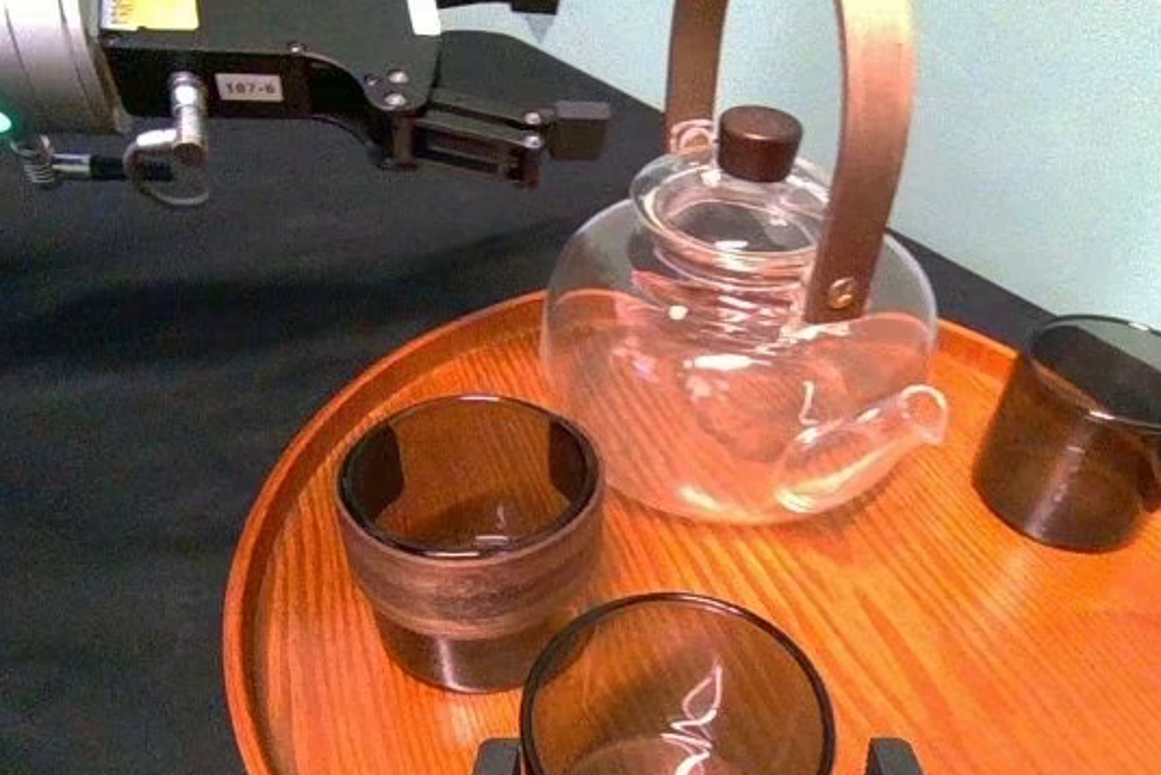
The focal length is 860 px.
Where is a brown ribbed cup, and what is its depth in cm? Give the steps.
Position in the image: (469, 496)
Edge pixels: (469, 396), (469, 689)
Size in pixels = 689 - 396 = 293 px
Physical size ≈ 8.5 cm
Distance = focal length × physical size / size in pixels = 860 × 8.5 / 293 = 24.9 cm
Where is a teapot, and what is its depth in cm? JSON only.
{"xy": [738, 341], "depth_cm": 26.0}
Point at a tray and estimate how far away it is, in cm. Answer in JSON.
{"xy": [1110, 706], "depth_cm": 25.6}
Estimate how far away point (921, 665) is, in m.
0.264
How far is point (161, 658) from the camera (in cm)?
25.4
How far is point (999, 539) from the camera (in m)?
0.307
